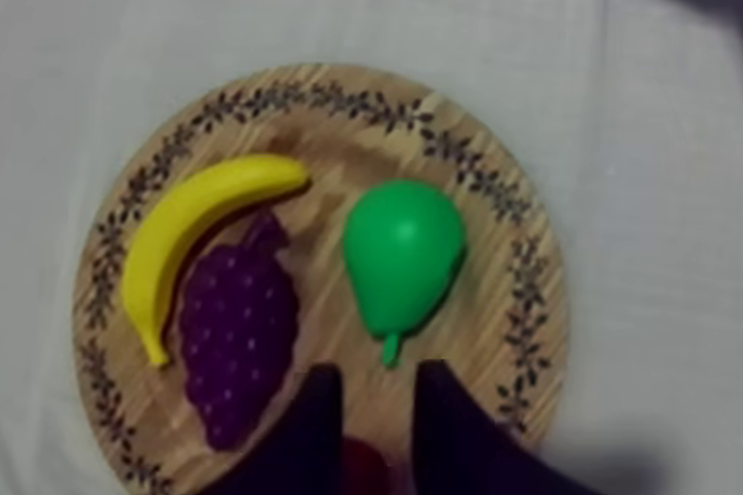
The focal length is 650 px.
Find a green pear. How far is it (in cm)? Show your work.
Position in the image: (406, 257)
Opposite edges: (357, 306), (444, 193)
Size in pixels = sqrt((444 - 357)^2 + (306 - 193)^2) = 143 px
Physical size ≈ 7.6 cm
Distance from the camera = focal length * physical size / size in pixels = 650 * 7.6 / 143 = 34.5 cm
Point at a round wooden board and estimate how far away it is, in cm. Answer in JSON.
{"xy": [522, 272], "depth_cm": 35.7}
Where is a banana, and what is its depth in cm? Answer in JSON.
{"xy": [192, 232], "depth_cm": 39.6}
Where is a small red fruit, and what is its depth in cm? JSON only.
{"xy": [364, 475], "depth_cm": 33.6}
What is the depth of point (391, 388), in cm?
37.4
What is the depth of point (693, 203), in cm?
34.4
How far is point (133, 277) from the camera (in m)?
0.40
